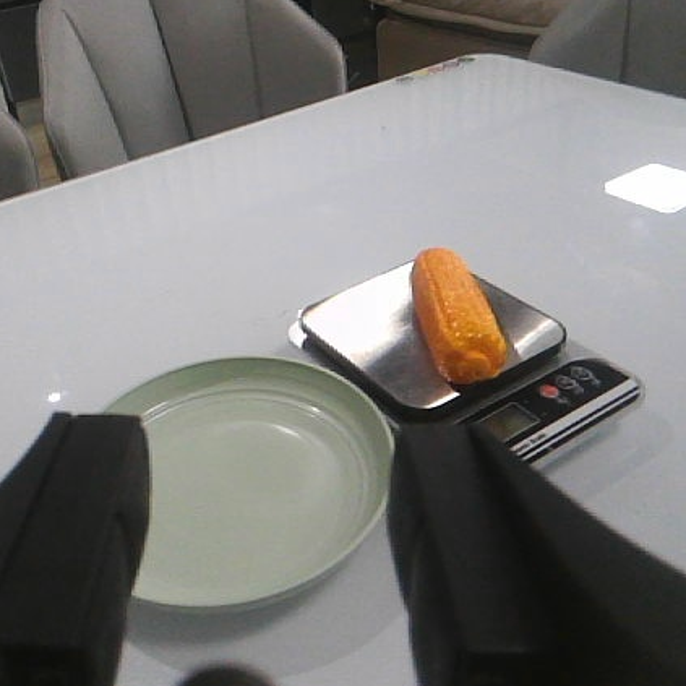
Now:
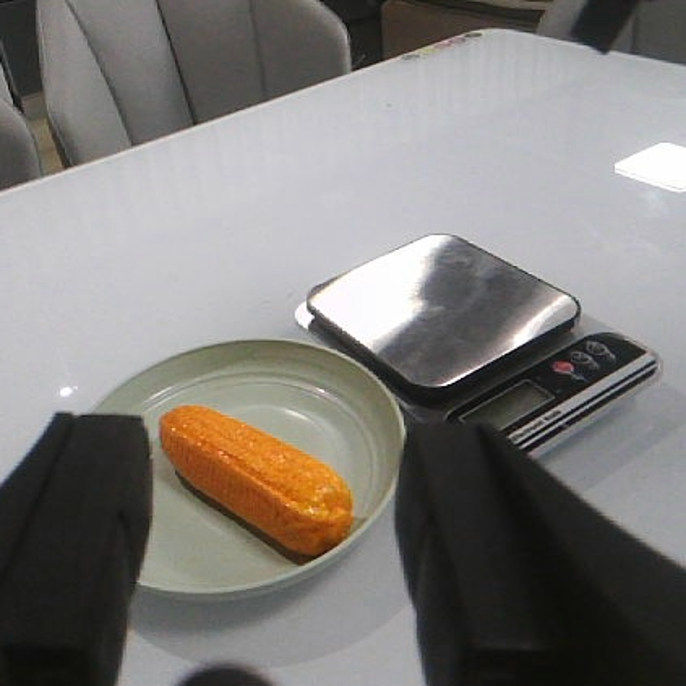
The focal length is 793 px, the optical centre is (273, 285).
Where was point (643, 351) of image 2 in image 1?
[626, 377]
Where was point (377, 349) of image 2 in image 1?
[368, 369]
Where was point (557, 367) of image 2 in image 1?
[543, 391]
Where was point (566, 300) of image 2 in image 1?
[553, 326]
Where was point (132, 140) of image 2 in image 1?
[128, 152]
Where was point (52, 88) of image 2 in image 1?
[50, 99]
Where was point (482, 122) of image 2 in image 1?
[474, 145]
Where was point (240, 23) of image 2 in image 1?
[238, 40]
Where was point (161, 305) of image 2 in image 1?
[156, 320]
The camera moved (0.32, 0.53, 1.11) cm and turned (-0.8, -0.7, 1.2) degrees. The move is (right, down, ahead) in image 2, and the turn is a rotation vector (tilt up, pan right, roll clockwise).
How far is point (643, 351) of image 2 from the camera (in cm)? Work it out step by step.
In image 1: (626, 377)
Lens distortion: small
Without the rotation = (626, 377) rotated by (0.8, 0.7, -1.2) degrees = (639, 359)
Parallax in y = 359 − 351 = 8 px, too small to triangulate
Depth by eye ≈ 48.5 cm
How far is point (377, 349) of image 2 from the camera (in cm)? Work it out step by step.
In image 1: (368, 369)
Lens distortion: small
Without the rotation = (368, 369) rotated by (0.8, 0.7, -1.2) degrees = (379, 356)
Parallax in y = 356 − 349 = 7 px, too small to triangulate
Depth by eye ≈ 49.4 cm
